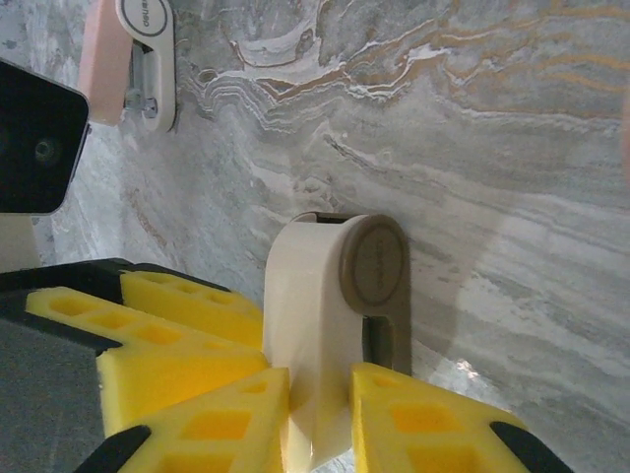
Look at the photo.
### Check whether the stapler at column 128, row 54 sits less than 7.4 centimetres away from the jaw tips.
No

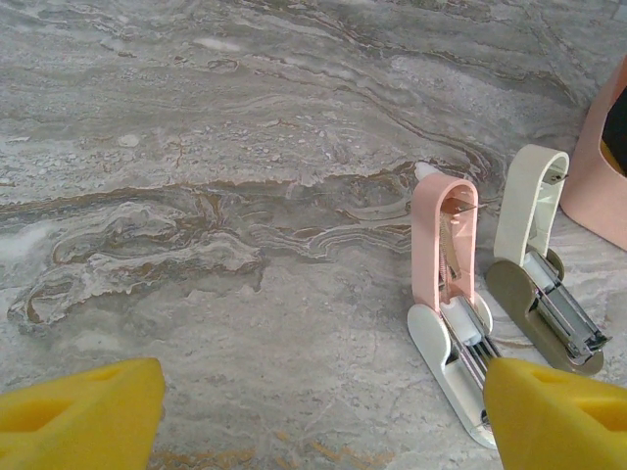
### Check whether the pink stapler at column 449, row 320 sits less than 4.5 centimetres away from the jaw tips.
No

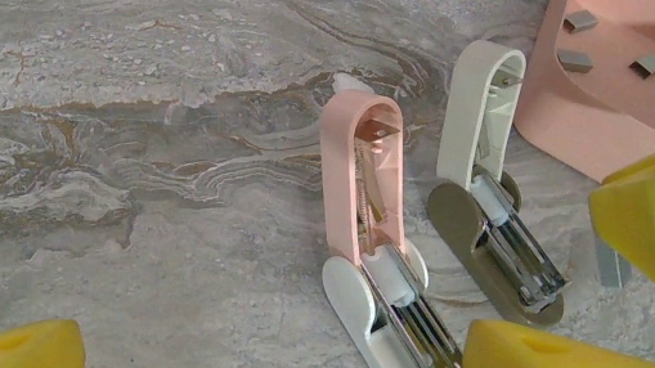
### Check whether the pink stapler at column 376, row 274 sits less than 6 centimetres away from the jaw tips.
No

